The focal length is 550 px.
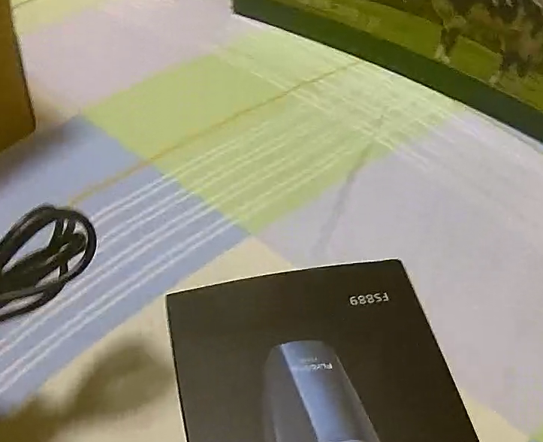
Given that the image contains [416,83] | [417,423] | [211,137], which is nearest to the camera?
[417,423]

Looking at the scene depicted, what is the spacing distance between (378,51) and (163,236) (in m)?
0.194

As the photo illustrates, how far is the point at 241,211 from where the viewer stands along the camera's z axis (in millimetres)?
254

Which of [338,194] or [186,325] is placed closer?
[186,325]

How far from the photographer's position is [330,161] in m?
0.282

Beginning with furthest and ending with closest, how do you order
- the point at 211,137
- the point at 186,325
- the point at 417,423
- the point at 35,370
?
the point at 211,137 > the point at 35,370 > the point at 186,325 > the point at 417,423

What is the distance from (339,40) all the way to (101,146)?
172 millimetres

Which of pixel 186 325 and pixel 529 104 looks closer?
pixel 186 325

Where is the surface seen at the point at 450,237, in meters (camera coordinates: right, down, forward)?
(0.081, 0.006, 0.248)

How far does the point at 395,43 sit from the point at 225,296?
25.1cm

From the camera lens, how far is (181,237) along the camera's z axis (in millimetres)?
242

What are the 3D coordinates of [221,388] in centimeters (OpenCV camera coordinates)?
(-1.2, 3.8, 12.5)

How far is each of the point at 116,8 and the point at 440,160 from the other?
29.0cm

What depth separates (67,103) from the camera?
0.321 meters

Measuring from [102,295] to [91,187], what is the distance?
6.9 cm

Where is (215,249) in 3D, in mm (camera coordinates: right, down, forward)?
(-24, 12, 237)

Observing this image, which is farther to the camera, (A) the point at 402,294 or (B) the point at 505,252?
(B) the point at 505,252

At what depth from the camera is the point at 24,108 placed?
0.295 m

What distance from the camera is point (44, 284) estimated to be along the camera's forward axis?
155 mm

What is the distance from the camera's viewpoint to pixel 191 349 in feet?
0.439

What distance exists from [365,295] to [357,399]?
0.032 m

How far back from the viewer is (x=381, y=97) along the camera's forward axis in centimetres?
32.9

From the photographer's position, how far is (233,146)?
28.8 cm
